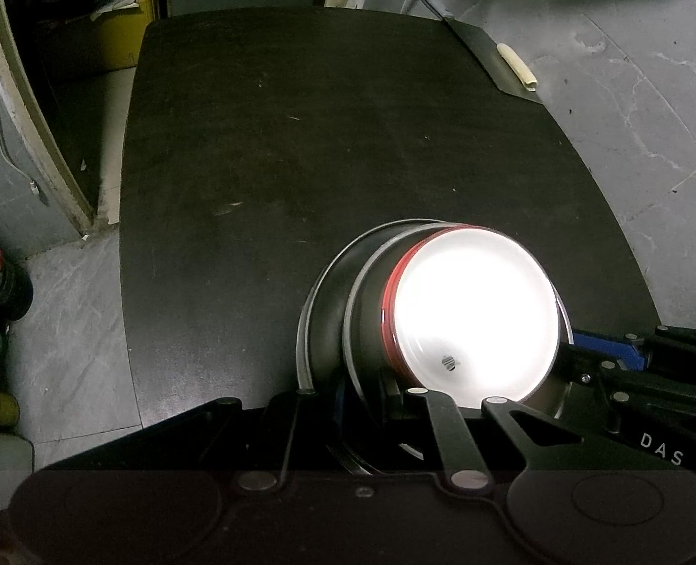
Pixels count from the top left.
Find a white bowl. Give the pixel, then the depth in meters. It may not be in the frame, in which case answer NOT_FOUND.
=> column 476, row 318, 0.154 meters
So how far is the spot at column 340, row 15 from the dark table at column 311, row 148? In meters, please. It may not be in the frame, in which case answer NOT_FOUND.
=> 0.288 meters
